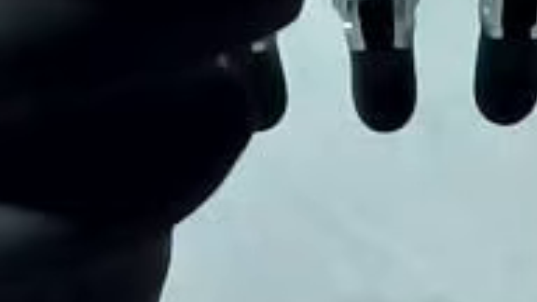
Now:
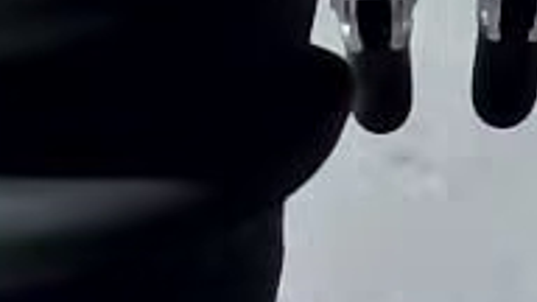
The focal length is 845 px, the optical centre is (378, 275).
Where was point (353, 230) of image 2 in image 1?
[534, 233]
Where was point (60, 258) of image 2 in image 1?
on the gripper
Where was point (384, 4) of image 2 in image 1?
on the gripper
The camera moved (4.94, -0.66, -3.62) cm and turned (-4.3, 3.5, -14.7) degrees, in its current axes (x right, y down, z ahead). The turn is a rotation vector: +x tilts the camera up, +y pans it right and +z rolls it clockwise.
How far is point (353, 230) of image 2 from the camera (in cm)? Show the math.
Match in image 1: (534, 233)
Lens distortion: small
Corrected for the turn = (534, 233) rotated by (4.3, -3.5, 14.7) degrees = (496, 205)
Shift in x = 496 - 353 = 143 px
Pixels from centre = 496 - 378 = 118 px
Depth = (focal length * move right - pixels from centre * move ahead) / shift = (845 * 4.94 - 118 * (-3.62)) / 143 = (4174.3 - (-427.16)) / 143 = 4601.46 / 143 = 32.2 cm
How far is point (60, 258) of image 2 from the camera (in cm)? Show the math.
Match in image 1: it moves with the camera, so can't triangulate
Depth by eye ≈ 4.8 cm
